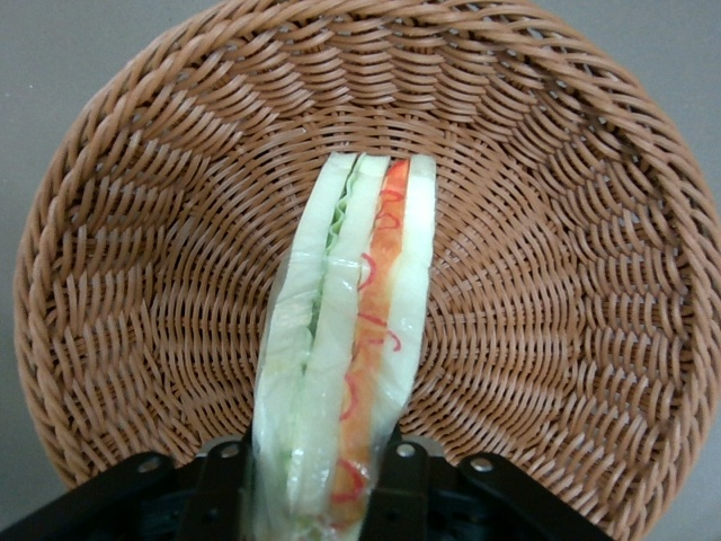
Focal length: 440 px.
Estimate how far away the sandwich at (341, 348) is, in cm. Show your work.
Physical size: about 5.0 cm
Endpoints: (263, 336), (419, 360)
Size in pixels = sqrt((419 - 263)^2 + (360 - 336)^2) = 158 px
Depth = focal length * physical size / size in pixels = 440 * 5.0 / 158 = 13.9 cm
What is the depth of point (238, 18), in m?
0.155
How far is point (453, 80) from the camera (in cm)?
18.1
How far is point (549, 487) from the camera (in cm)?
21.7
